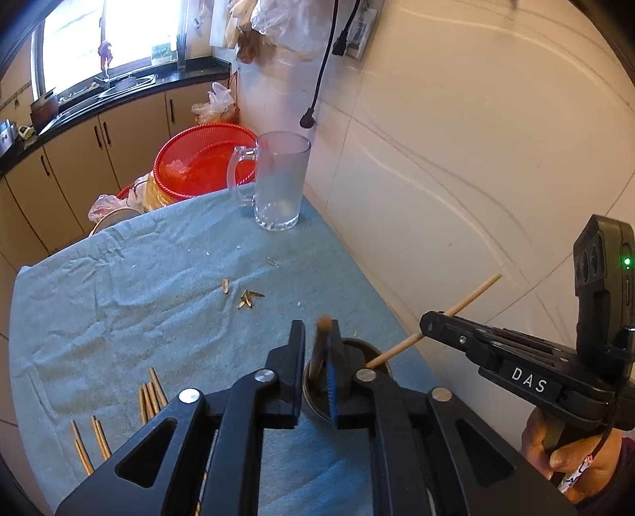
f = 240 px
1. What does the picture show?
A black two-jawed gripper over a blue-covered table in a kitchen, with a glass mug, wooden sticks and a dark cup on the cloth.
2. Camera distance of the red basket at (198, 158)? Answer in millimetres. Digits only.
721
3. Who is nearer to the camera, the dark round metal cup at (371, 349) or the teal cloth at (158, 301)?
dark round metal cup
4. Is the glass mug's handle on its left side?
Yes, on the left.
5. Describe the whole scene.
A black gripper reaches over a table covered with a blue cloth, near a dark round cup with a wooden stick leaning out of it. A glass mug stands at the far end of the cloth, with short wooden sticks and small brass-coloured pieces lying on it. Behind are a red basket, a kitchen counter under a bright window and a pale tiled wall, and a hand holds a black device at the right.
